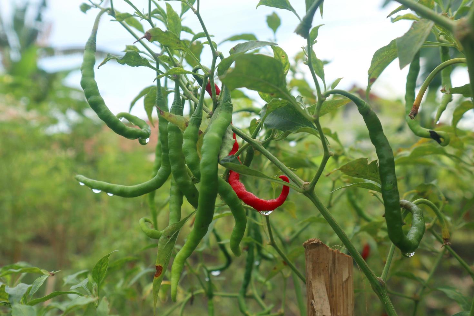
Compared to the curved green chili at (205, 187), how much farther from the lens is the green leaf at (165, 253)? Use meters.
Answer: 0.042 m
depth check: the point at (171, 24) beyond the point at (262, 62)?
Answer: yes
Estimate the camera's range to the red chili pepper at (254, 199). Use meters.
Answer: 0.291 m
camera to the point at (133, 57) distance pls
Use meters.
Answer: 0.302 m
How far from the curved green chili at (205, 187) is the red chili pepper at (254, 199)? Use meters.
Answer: 0.047 m
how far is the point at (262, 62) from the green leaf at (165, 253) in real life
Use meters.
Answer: 0.133 m
